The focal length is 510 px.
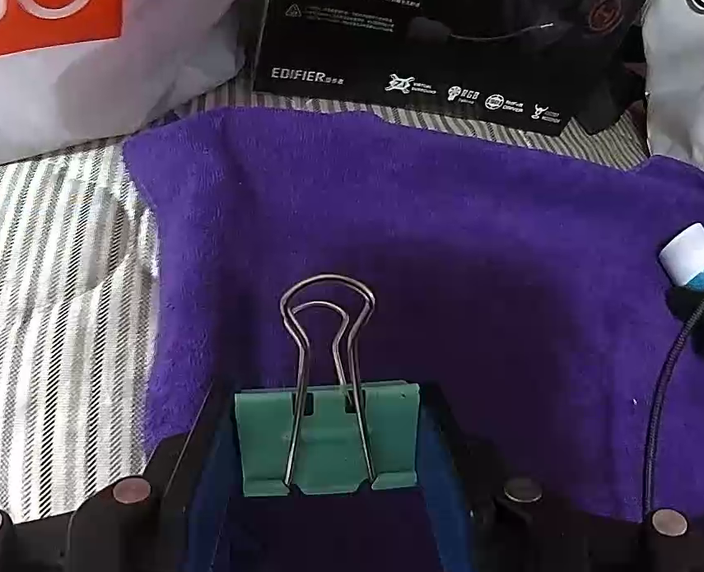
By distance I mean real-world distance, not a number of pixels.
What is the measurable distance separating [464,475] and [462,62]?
243mm

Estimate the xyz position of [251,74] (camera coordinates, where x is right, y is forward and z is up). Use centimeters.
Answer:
(-5.6, 26.2, 11.8)

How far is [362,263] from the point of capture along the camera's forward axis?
0.692 ft

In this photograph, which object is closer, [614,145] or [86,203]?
[86,203]

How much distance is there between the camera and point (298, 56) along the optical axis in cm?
24.3

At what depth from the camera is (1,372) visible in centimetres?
15.0

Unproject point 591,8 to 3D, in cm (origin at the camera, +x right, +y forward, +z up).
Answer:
(13.7, 23.0, 15.3)

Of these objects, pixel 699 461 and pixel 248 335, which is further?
pixel 699 461

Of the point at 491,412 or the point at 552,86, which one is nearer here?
the point at 491,412

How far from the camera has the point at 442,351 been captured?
0.20 metres

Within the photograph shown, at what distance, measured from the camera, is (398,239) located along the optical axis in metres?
0.22

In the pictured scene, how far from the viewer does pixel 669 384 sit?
222mm

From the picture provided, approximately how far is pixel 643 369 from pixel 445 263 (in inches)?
4.64

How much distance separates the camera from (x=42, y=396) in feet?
0.50

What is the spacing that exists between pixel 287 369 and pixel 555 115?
0.25 metres

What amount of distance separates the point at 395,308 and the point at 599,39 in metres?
0.21

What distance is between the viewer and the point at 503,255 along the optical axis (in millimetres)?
235
